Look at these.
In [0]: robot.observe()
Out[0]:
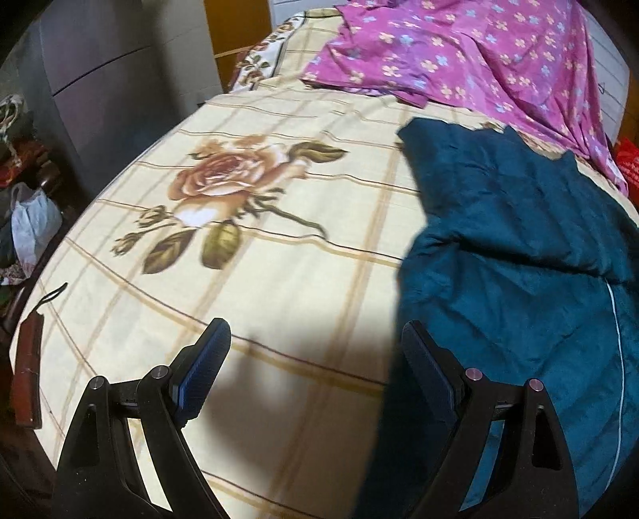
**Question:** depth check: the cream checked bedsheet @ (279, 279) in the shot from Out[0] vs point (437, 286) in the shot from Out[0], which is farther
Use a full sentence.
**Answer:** For the cream checked bedsheet @ (279, 279) in the shot from Out[0] versus point (437, 286) in the shot from Out[0], the deeper object is the cream checked bedsheet @ (279, 279) in the shot from Out[0].

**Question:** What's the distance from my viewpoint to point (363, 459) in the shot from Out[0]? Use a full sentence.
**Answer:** Point (363, 459) in the shot from Out[0] is at a depth of 4.3 inches.

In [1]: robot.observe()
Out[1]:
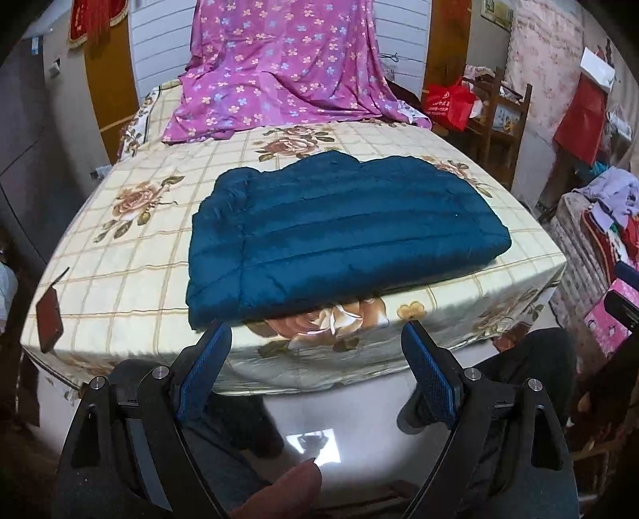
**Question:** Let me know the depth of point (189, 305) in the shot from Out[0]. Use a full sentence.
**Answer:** Looking through the camera, point (189, 305) in the shot from Out[0] is about 7.0 inches away.

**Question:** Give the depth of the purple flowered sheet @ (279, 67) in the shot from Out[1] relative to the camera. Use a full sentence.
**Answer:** The purple flowered sheet @ (279, 67) in the shot from Out[1] is at a depth of 36.9 inches.

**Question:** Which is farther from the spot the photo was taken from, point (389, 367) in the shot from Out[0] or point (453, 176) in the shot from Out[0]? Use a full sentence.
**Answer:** Measured from the camera, the farther of point (389, 367) in the shot from Out[0] and point (453, 176) in the shot from Out[0] is point (453, 176) in the shot from Out[0].

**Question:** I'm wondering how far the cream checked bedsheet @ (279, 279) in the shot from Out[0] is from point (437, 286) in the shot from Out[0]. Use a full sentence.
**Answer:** A string stretched from point (437, 286) in the shot from Out[0] to the cream checked bedsheet @ (279, 279) in the shot from Out[0] would measure 4.5 inches.

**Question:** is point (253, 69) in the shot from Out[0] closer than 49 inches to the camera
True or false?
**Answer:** true

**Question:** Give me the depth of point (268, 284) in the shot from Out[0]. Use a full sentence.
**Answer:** From the lens, point (268, 284) in the shot from Out[0] is about 7.3 inches away.

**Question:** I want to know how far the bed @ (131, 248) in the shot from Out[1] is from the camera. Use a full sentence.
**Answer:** From the lens, the bed @ (131, 248) in the shot from Out[1] is about 16.7 inches away.

